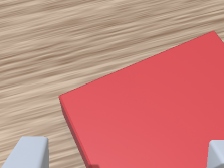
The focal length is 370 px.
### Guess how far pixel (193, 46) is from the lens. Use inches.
6.5in

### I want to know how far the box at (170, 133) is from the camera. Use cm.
14.7cm

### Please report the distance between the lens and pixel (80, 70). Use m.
0.184m

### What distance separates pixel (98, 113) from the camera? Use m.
0.151m

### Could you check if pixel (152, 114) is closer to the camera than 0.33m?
yes

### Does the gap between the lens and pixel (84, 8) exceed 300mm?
no

